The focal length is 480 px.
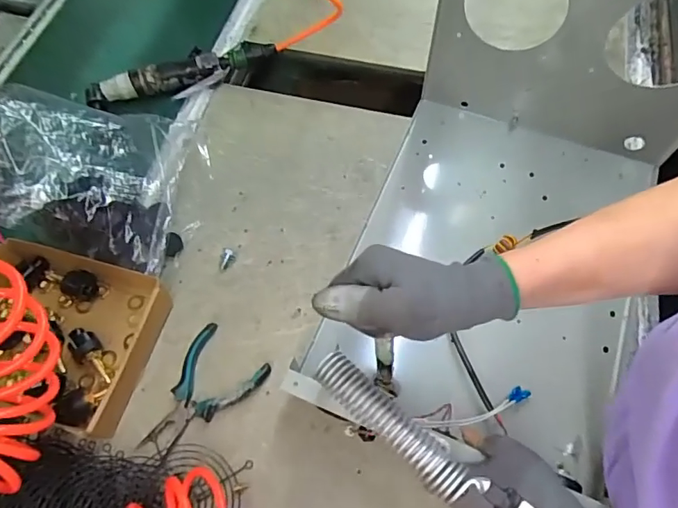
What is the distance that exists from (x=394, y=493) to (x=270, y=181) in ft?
1.365

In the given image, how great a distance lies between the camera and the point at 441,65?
2.105 feet

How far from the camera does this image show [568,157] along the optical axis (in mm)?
647

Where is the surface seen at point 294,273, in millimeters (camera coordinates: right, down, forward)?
(-56, 24, 606)

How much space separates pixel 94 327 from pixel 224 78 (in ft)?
1.382

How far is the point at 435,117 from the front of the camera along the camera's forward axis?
68.7 centimetres

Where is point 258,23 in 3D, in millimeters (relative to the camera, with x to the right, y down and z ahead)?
(-133, -379, 794)

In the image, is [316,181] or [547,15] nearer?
[316,181]

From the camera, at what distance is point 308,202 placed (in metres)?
0.655

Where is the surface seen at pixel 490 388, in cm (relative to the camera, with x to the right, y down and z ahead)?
(16.7, 14.9, 53.4)

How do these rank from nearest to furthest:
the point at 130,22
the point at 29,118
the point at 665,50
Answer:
the point at 29,118, the point at 665,50, the point at 130,22

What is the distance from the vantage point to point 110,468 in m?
0.497

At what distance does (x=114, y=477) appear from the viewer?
1.620ft

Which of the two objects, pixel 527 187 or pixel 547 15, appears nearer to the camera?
pixel 527 187

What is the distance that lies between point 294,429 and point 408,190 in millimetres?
328

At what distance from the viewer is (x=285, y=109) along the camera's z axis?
727mm

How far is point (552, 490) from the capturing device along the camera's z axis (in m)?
0.384

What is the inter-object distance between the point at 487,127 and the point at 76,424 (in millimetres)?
630

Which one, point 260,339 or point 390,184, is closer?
point 260,339

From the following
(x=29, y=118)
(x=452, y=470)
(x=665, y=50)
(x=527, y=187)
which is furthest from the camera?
(x=665, y=50)

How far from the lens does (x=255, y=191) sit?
0.662 metres

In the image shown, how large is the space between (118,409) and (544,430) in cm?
44.6

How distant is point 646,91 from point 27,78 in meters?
0.925
